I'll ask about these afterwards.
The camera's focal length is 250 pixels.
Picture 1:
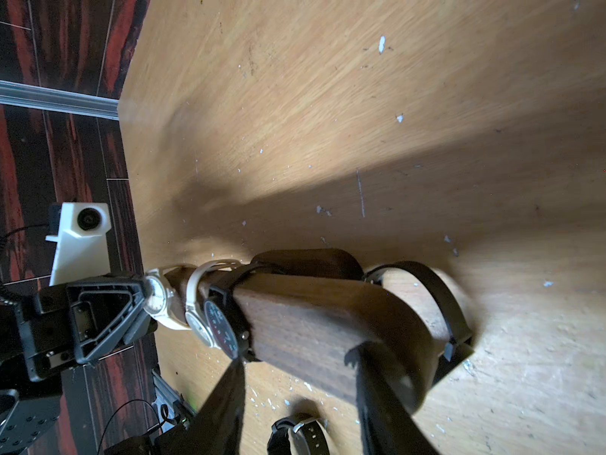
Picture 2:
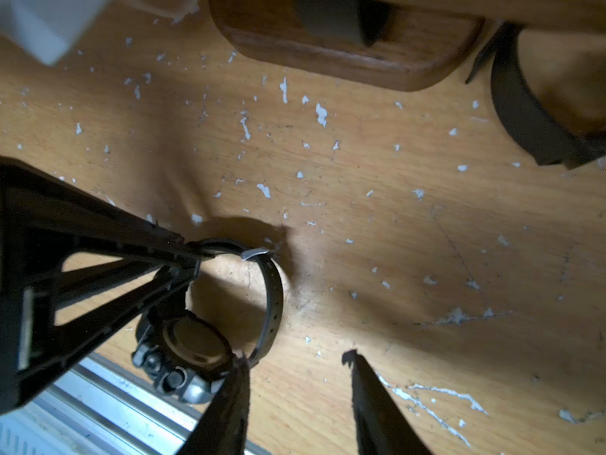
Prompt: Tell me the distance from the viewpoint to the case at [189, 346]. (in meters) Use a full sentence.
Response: The depth of the case at [189, 346] is 0.132 m.

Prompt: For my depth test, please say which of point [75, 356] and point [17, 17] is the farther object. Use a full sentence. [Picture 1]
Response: Of point [75, 356] and point [17, 17], the one sitting further away is point [17, 17].

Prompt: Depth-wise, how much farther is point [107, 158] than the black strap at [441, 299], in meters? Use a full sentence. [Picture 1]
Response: Depth-wise, point [107, 158] exceeds the black strap at [441, 299] by 0.581 m.

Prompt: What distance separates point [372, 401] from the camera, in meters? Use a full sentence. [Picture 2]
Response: Point [372, 401] sits 0.067 m from the camera.

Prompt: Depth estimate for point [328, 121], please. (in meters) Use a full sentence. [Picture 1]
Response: Relative to the camera, point [328, 121] sits at a depth of 0.192 m.

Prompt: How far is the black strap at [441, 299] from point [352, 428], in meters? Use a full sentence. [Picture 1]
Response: The straight-line distance between the black strap at [441, 299] and point [352, 428] is 0.089 m.

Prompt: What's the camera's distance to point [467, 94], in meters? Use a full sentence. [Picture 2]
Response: Point [467, 94] appears at a camera distance of 0.118 m.

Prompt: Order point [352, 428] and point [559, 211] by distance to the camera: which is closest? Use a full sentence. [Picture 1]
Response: When point [352, 428] and point [559, 211] are compared by distance to the camera, the closer is point [352, 428].

